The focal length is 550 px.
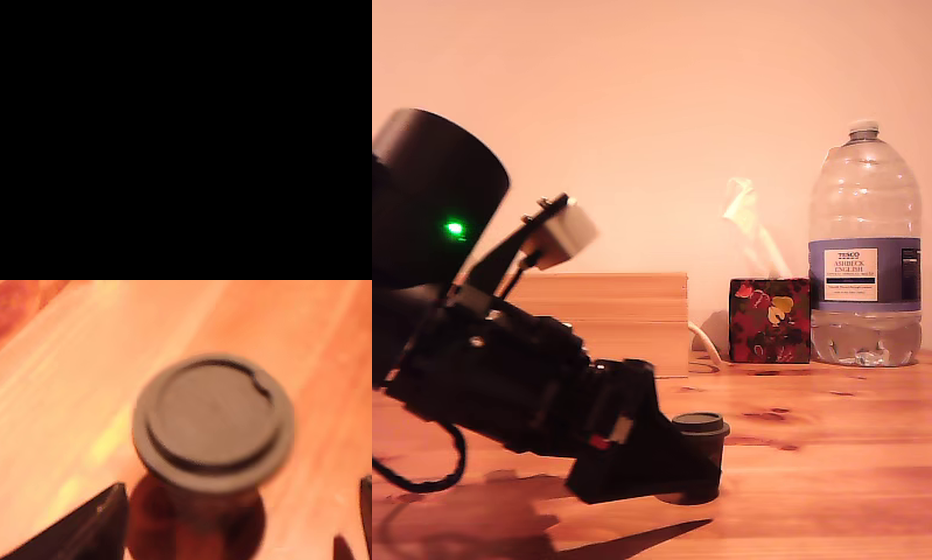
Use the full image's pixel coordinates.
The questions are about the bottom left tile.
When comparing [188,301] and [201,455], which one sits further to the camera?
[188,301]

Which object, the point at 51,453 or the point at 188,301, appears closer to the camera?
the point at 51,453

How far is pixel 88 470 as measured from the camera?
15.7 cm

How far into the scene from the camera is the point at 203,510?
0.133m

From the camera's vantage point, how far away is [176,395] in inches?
4.77

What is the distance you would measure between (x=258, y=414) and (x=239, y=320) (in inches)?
3.17

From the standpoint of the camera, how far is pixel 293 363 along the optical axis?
0.179 meters

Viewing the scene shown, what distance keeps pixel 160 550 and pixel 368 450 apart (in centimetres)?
6.6

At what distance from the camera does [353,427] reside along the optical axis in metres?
0.165

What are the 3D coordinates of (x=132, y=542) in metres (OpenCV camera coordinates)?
(-0.013, 0.031, 0.145)

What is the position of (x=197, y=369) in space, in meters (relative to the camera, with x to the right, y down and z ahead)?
(0.003, -0.011, 0.125)

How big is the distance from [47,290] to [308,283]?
9.5 cm

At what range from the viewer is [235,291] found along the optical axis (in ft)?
0.654

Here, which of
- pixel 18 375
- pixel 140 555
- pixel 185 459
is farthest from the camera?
pixel 18 375

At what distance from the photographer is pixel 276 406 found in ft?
0.386

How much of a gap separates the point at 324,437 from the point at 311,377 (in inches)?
0.89

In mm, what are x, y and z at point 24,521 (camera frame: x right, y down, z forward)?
(-41, 26, 149)

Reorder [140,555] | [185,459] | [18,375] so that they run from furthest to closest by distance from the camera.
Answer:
[18,375]
[140,555]
[185,459]

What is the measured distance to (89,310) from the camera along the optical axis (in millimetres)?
194

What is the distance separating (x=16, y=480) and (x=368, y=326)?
0.124 metres

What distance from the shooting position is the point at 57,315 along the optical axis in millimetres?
192

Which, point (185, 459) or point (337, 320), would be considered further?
point (337, 320)
